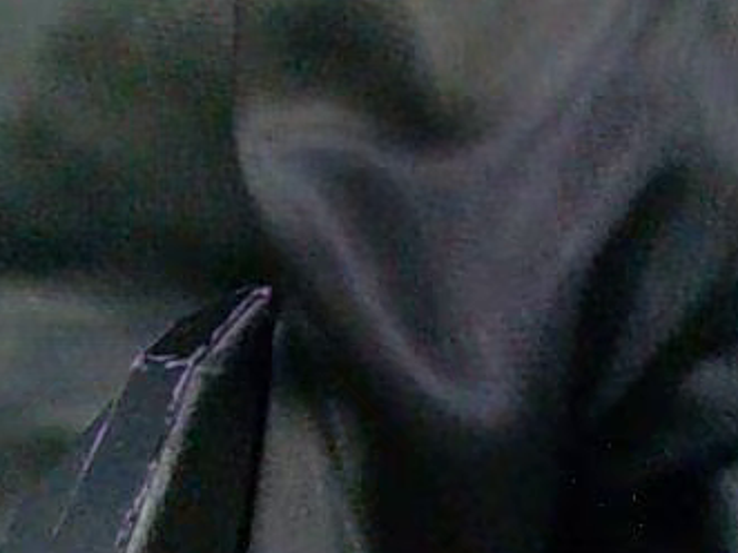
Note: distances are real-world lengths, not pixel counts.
Query: how far between pixel (560, 90) and pixel (556, 493)
Result: 4.0 cm.
Query: Tell me how far it is between pixel (351, 282) and pixel (609, 30).
Result: 3.5 cm.
Query: I want to know how far pixel (429, 175) is from the camera.
Result: 9.0 cm.
Query: What's the straight distance from pixel (725, 384) over to pixel (105, 36)?
Result: 7.4 cm.
Query: Estimate how far from the lens pixel (556, 493) is.
Result: 9.3 cm.
Query: Give the depth of pixel (725, 384) relative to the camera.
Result: 8.9 cm.
Query: How far into the scene is pixel (351, 282), counting from the camera?
Result: 8.9 cm.
Query: Pixel (105, 36) — depth?
Result: 9.8 cm.
